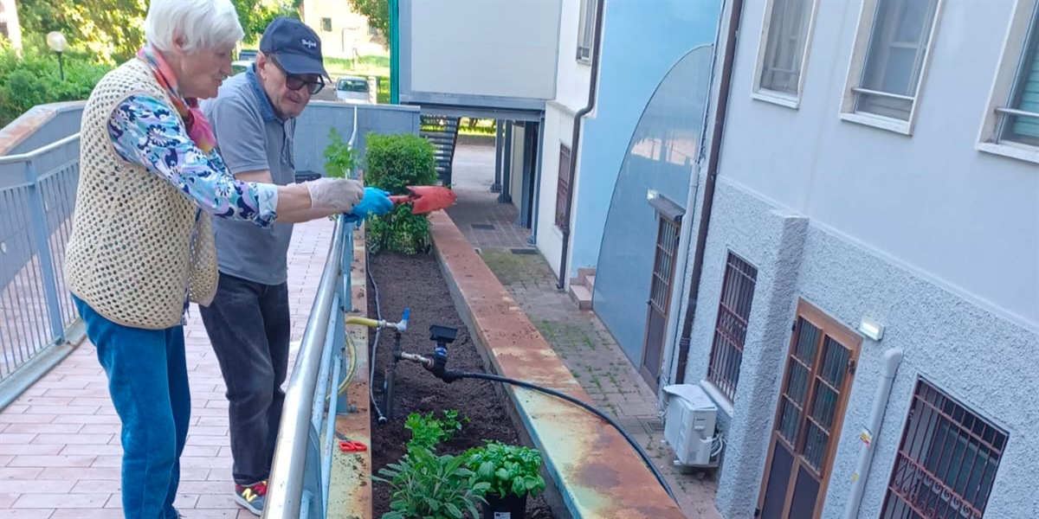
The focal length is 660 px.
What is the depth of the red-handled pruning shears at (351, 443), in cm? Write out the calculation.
Edges: (335, 434), (367, 450)
True size across the view: about 14.1 cm
Apparent size = sqrt((367 - 335)^2 + (450 - 434)^2) = 36 px
Distance from the camera = focal length * true size / apparent size = 660 * 14.1 / 36 = 258.5 cm
